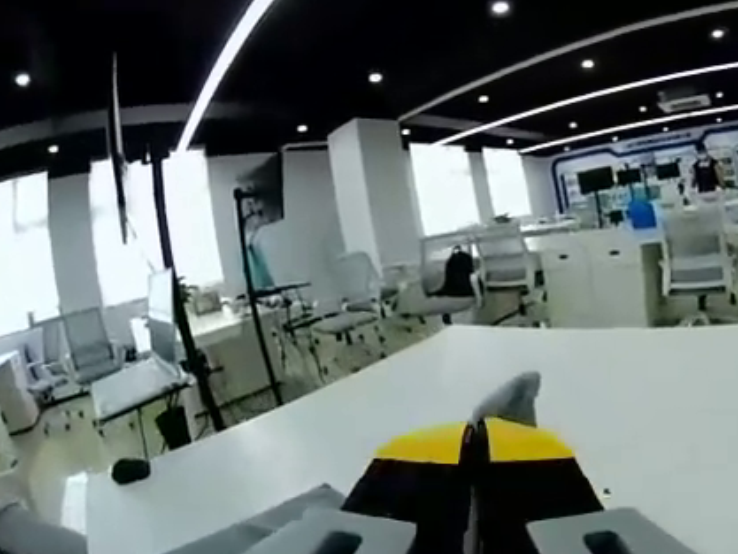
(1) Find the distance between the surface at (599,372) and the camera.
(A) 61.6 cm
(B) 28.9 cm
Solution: A
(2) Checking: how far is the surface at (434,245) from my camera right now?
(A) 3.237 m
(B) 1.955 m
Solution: A
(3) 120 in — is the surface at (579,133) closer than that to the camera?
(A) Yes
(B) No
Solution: B
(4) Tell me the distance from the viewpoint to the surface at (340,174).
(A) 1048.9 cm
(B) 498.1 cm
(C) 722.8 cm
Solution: B
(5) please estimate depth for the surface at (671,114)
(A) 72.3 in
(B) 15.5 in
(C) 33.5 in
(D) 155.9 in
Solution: D
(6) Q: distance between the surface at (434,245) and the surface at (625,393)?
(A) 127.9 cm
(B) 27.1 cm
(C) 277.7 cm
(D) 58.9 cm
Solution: C
